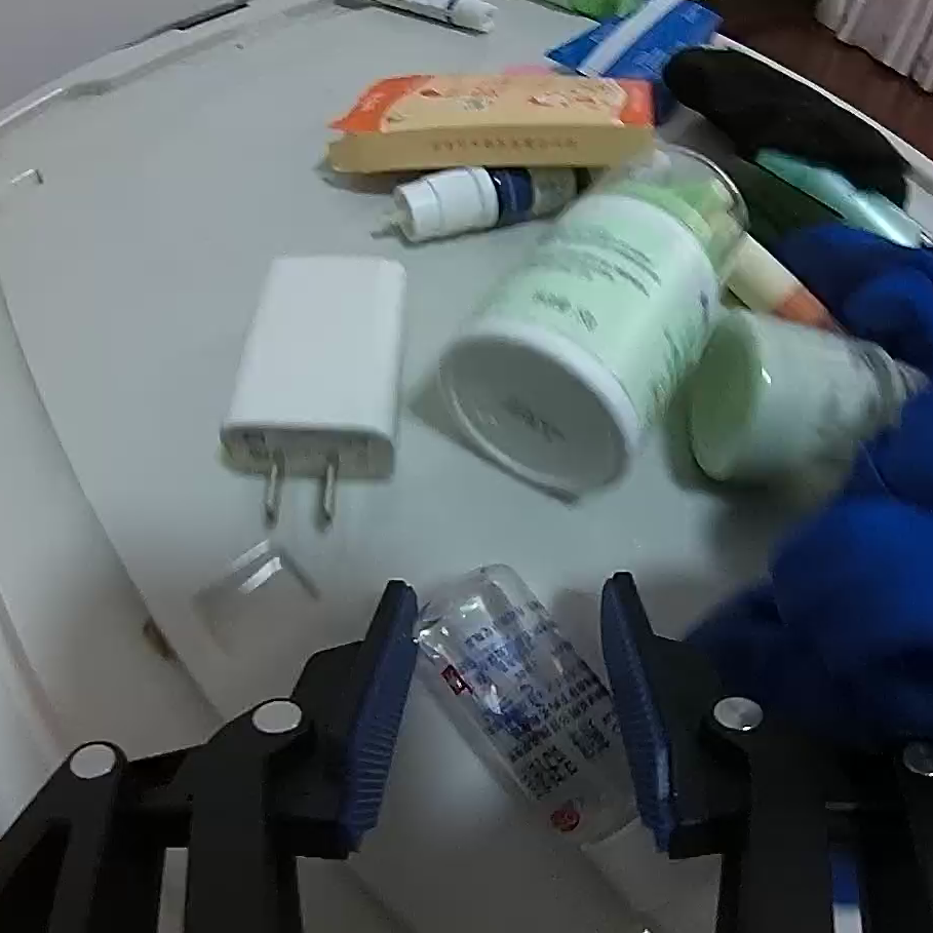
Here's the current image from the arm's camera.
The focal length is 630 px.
An arrow drawn on the photo from the white charger to the green-white jar points which way horizontally, right or left?
=> right
In a depth map from this camera where larger values mean farther, would the tube have a smaller value than the white lid?
=> no
In the camera's image, would moving the white charger straight to the right head it toward the white lid?
=> no
In a re-render with exponential distance fog, which would show weaker contrast, the green-white jar or the tube?
=> the tube
Would it be correct to say the small dropper bottle at x=474, y=197 sits farther from the lens than the green-white jar?
=> yes
